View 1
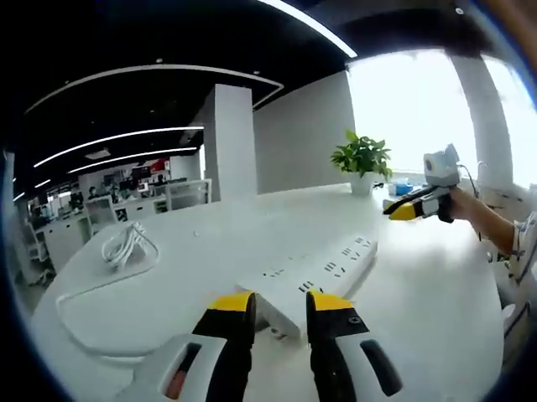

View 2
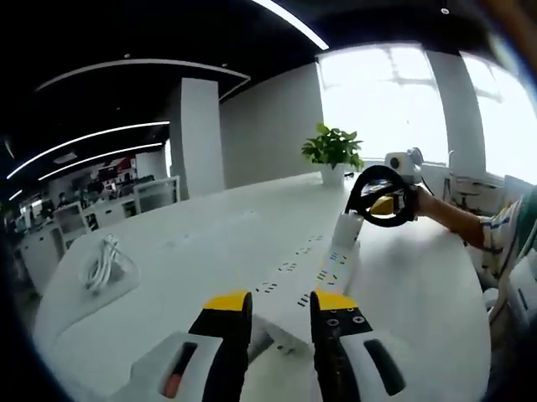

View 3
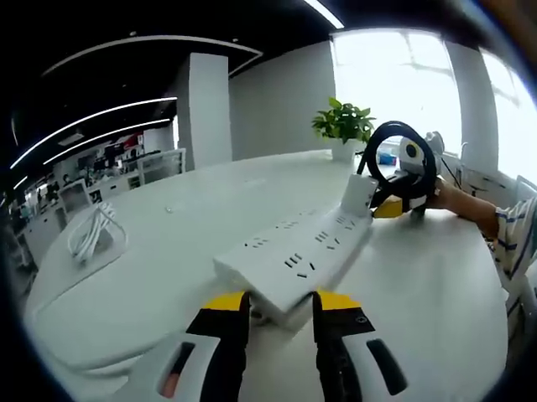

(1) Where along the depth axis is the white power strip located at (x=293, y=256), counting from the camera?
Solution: 133 millimeters.
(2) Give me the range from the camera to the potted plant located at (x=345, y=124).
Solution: 781 millimeters.
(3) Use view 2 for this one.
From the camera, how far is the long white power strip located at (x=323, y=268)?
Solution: 200 millimeters.
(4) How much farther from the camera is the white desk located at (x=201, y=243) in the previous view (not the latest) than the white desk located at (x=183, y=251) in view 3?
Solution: 164 millimeters.
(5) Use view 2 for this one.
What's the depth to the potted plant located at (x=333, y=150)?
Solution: 895 millimeters.
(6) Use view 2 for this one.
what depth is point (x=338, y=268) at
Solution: 199 millimeters.
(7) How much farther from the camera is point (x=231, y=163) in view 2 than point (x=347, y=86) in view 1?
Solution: 1645 millimeters.
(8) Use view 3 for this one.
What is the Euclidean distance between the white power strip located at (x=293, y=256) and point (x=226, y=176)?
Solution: 574 millimeters.
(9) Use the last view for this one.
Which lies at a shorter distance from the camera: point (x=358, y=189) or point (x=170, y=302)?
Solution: Point (x=170, y=302).
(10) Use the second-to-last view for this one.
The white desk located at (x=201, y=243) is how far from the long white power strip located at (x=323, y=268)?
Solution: 281 millimeters.
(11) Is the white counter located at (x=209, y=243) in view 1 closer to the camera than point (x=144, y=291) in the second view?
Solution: No.
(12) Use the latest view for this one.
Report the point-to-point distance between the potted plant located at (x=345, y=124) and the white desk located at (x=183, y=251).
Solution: 891 millimeters.
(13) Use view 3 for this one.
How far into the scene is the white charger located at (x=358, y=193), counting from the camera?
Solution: 206 millimeters.
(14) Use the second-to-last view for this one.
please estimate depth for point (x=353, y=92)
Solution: 1808 millimeters.
